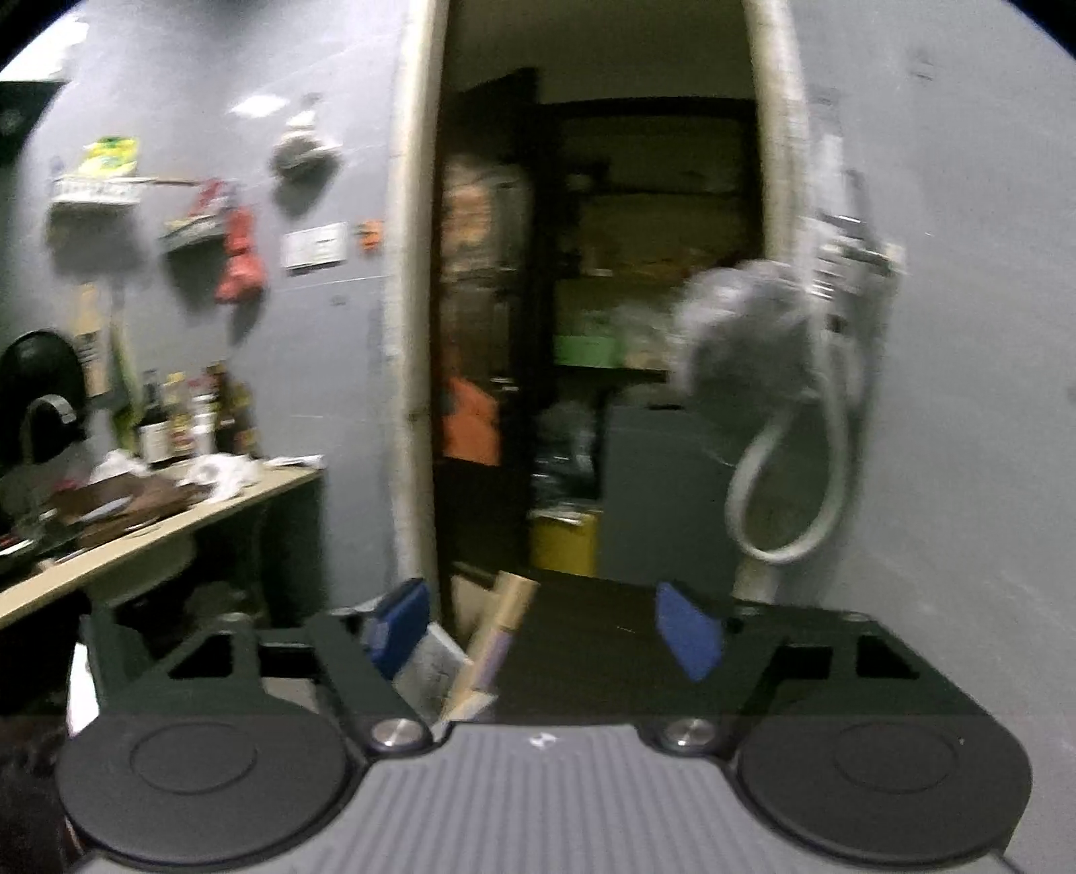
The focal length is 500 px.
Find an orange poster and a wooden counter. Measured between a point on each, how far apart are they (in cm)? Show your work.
Orange poster: at (470, 420), depth ≈ 182.9 cm
Wooden counter: at (168, 529), depth ≈ 71.1 cm
Offset across the image ≈ 50.2 cm
Depth offset = 182.9 - 71.1 = 111.8 cm
Total distance = √(offset across the image² + depth offset²) = √(50.2² + 111.8²) = 122.6 cm
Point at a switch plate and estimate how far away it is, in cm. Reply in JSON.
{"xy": [315, 245], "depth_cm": 93.6}
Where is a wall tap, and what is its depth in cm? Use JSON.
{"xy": [851, 252], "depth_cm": 51.5}
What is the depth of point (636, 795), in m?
0.044
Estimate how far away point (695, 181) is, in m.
1.701
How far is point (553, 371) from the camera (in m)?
2.032
